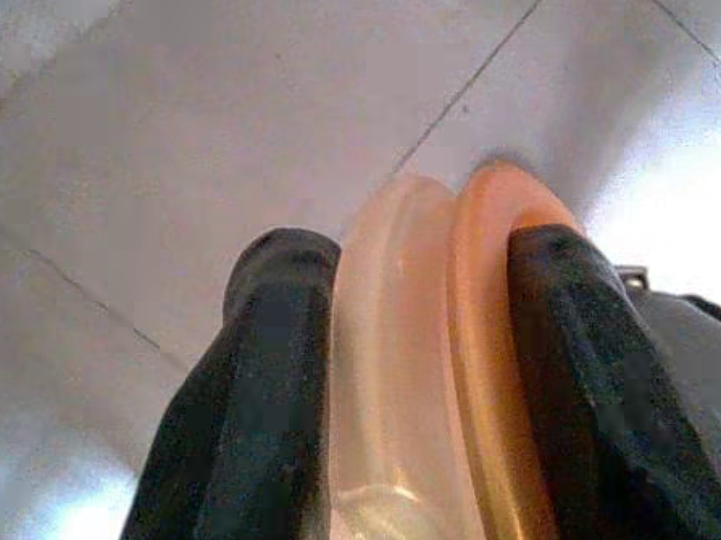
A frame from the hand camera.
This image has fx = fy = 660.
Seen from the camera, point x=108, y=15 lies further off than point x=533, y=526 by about 563 mm.
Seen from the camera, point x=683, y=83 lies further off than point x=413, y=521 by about 508 mm.
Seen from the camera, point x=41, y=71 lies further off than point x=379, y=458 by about 577 mm.
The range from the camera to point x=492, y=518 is 67 mm.
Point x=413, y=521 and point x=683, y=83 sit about 613 mm from each other.
